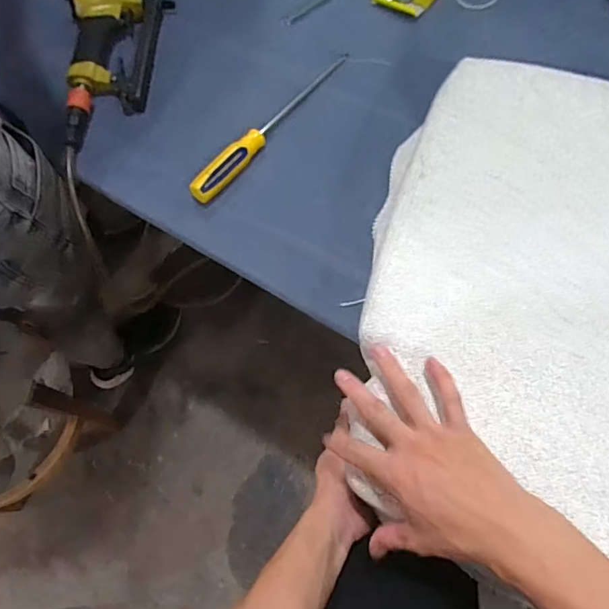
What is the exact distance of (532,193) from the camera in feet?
1.651

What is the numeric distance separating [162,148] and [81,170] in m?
0.102

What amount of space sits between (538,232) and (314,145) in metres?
0.295

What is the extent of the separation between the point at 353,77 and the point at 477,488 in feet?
1.763

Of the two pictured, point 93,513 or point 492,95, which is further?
point 93,513

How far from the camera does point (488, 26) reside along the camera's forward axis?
2.317 feet

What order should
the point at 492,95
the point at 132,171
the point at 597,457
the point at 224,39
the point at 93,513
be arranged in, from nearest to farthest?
the point at 597,457 → the point at 492,95 → the point at 132,171 → the point at 224,39 → the point at 93,513

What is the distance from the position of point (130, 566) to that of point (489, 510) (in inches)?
43.16

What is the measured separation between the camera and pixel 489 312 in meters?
0.471

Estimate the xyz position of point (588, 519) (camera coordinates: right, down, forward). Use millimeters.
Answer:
(228, 173, 408)

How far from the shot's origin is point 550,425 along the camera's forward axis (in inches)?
17.15

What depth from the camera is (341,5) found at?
721mm

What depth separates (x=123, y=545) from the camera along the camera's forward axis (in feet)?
3.903

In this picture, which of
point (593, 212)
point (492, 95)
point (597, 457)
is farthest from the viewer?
point (492, 95)

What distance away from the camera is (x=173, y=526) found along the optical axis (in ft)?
3.967

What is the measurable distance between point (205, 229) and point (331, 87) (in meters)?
0.258

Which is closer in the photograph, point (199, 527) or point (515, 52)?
point (515, 52)

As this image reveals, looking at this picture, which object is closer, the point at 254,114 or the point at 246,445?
the point at 254,114

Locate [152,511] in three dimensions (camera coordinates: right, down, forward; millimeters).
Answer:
(-365, 497, 1211)

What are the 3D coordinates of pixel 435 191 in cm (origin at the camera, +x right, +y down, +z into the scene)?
(13.2, -11.4, 51.4)

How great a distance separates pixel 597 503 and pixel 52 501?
1187 millimetres

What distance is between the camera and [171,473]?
123.2 cm

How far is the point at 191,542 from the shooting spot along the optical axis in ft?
3.960
